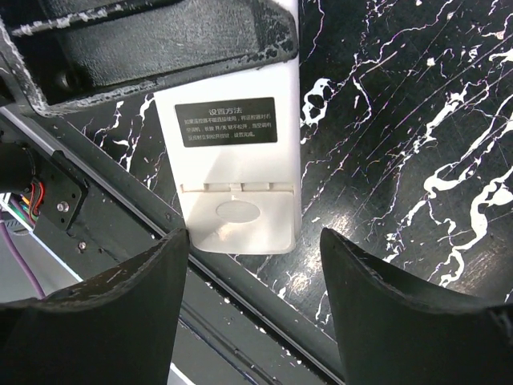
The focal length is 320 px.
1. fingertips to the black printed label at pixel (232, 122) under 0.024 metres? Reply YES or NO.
NO
